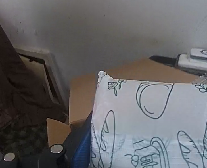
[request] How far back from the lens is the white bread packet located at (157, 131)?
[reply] 0.077 m
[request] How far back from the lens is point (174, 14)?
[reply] 0.401 m
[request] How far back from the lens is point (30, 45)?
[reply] 0.771 m
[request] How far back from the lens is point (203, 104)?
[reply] 0.075 m
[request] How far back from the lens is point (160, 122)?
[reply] 0.077 m
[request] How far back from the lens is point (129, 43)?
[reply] 0.523 m
